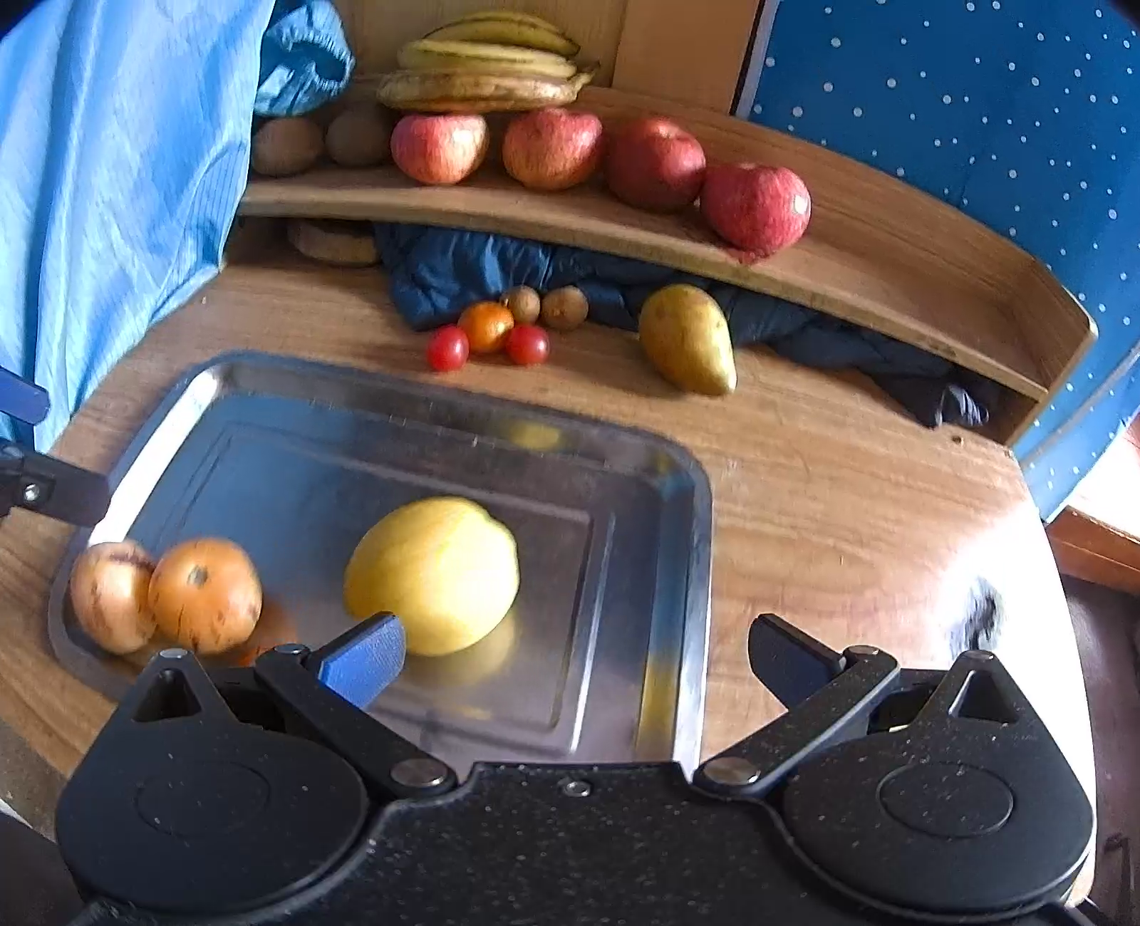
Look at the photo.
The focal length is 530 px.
**Depth reading at the shallow rectangular brushed-steel tray?**
26.3cm

**Looking at the yellow-green pear, how wide is it?**
5.2cm

**Between the wood-grain table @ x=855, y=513 and the matte yellow oval fruit @ x=434, y=573, what's closest to the camera?**
The matte yellow oval fruit

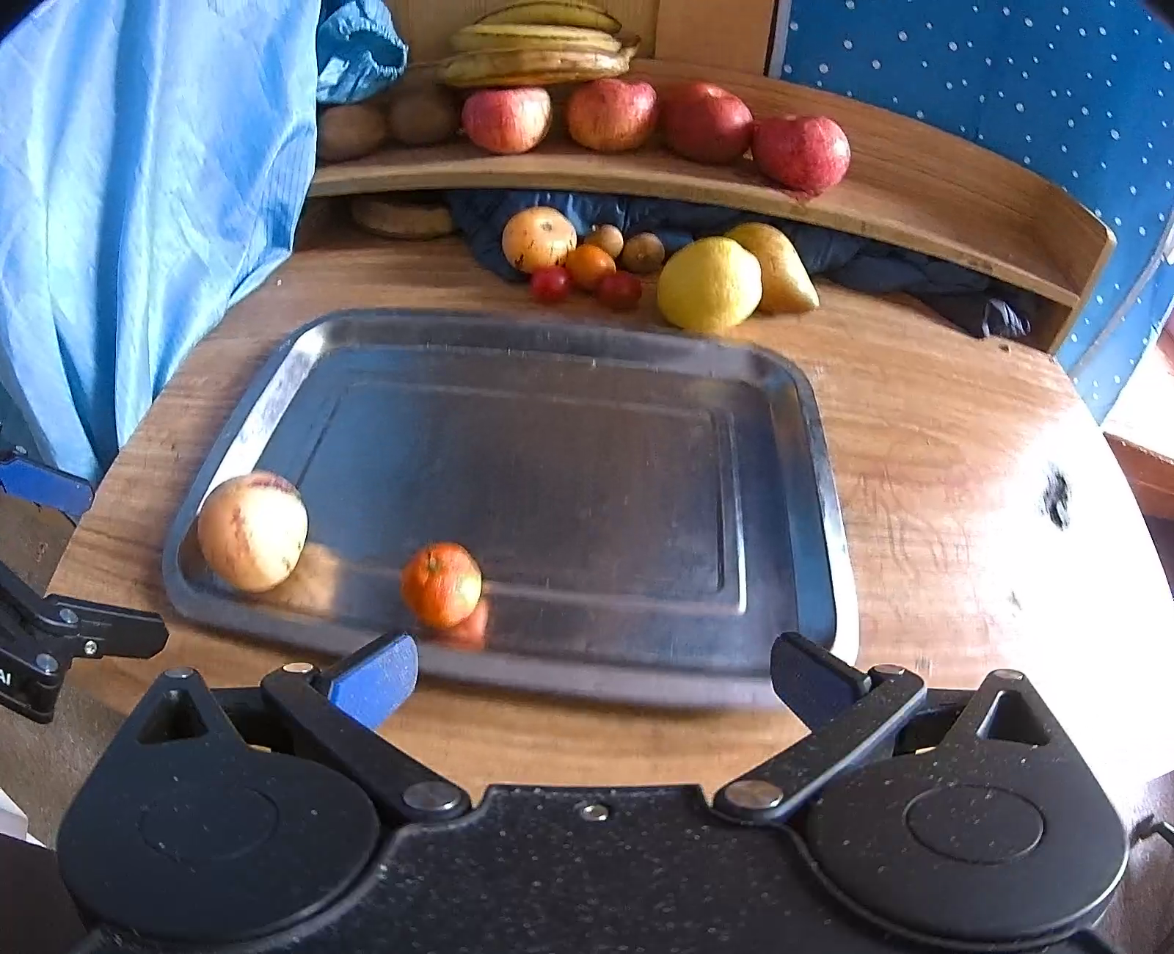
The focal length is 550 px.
**Depth reading at the orange-yellow fruit?**
31.0cm

**Between the steel tray and the small tangerine, what's closest to the camera?**
The small tangerine

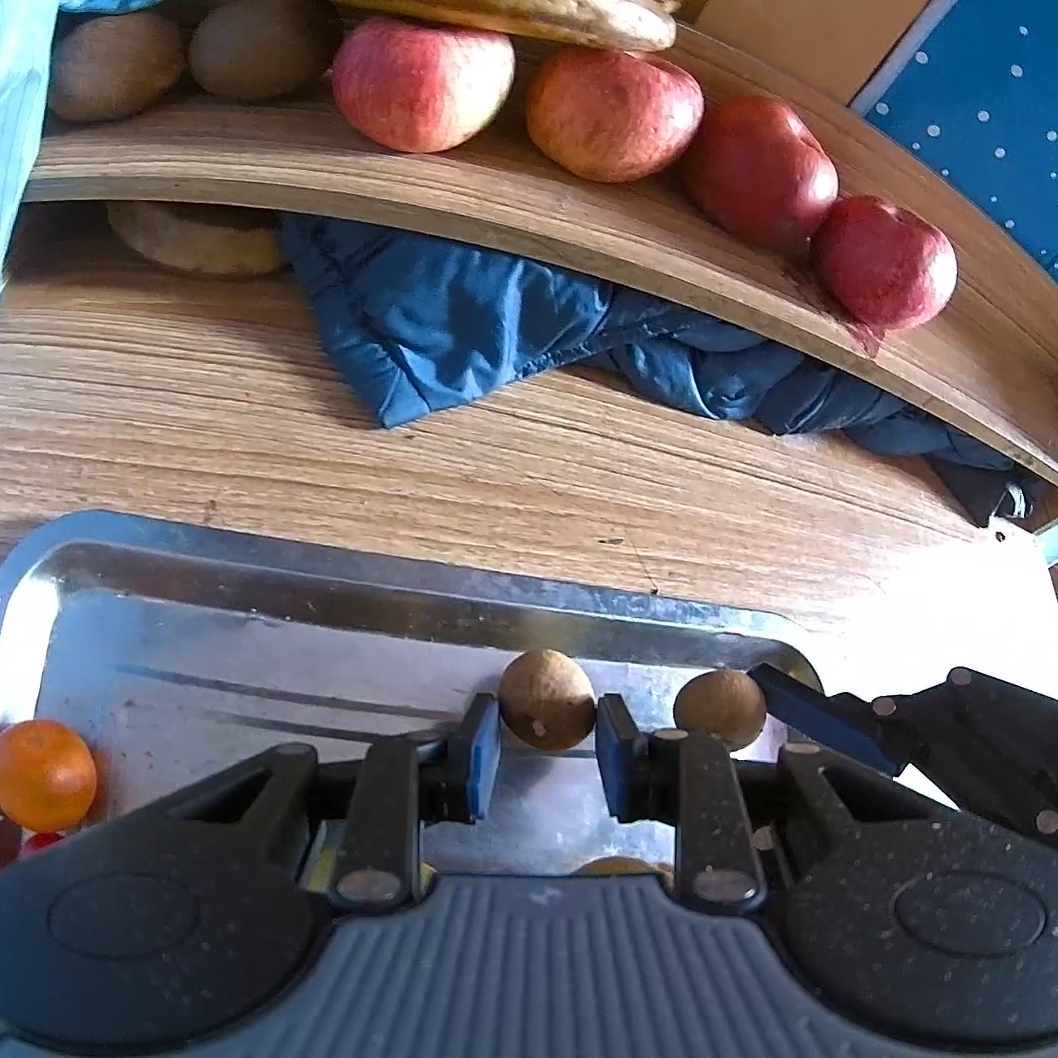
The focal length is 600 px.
**Depth reading at the metal tray?**
15.7cm

